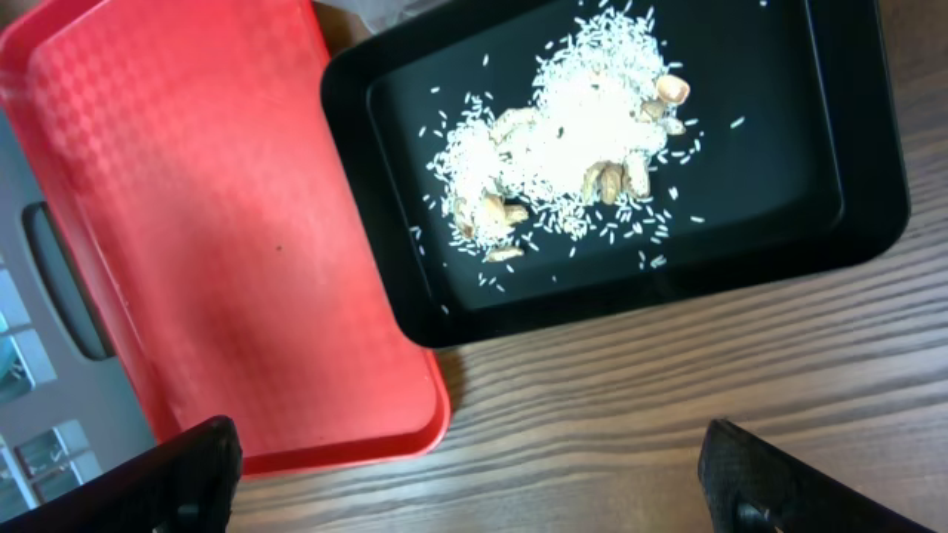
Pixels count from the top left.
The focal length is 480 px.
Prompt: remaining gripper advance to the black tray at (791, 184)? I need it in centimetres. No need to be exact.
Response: Looks like 18 centimetres.

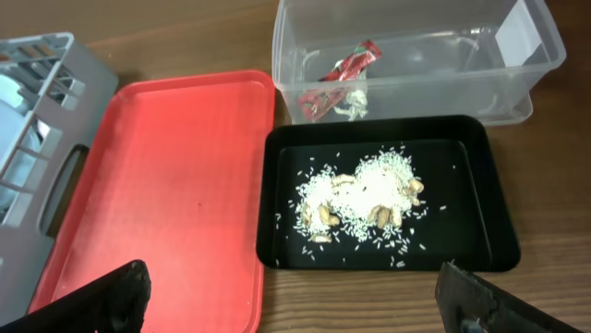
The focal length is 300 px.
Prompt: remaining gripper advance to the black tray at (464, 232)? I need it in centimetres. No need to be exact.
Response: Looks like 21 centimetres.

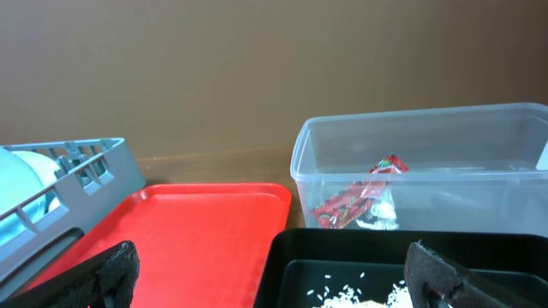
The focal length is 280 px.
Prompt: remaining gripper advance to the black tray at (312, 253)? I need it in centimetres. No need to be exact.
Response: Looks like 17 centimetres.

